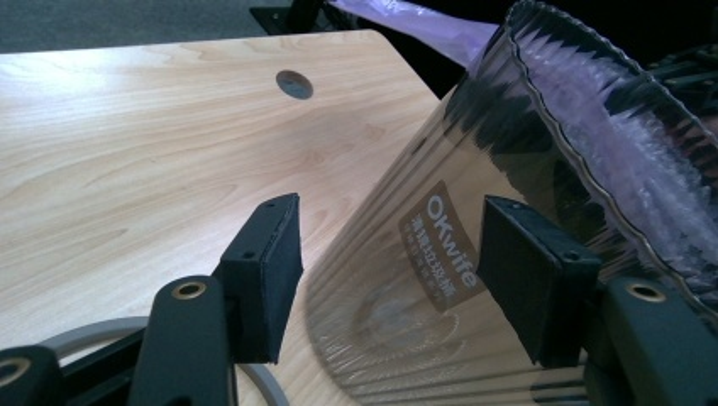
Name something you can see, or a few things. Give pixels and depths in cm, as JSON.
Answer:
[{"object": "bin", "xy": [439, 254], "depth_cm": 16.4}]

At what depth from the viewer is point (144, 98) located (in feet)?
1.139

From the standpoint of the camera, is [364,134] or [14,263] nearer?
[14,263]

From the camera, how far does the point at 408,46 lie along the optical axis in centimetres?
145.1

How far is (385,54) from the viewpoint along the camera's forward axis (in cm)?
60.5

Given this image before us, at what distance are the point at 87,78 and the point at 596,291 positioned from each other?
0.412 metres

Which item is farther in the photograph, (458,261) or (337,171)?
(337,171)

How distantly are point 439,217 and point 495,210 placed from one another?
0.228ft

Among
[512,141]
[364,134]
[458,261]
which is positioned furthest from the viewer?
[364,134]

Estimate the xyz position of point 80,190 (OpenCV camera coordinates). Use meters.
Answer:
(-0.213, -0.010, 0.278)

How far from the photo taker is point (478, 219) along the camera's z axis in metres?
0.136

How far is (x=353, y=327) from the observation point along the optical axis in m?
0.247

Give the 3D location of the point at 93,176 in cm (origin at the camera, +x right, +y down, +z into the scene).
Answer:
(-20.9, -2.1, 28.8)

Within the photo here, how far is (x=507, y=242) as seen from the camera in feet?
0.289

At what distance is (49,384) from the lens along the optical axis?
0.166 feet

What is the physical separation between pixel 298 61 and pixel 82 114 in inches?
10.34

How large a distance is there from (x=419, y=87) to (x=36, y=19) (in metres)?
1.222

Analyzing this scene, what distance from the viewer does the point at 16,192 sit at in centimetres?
25.8
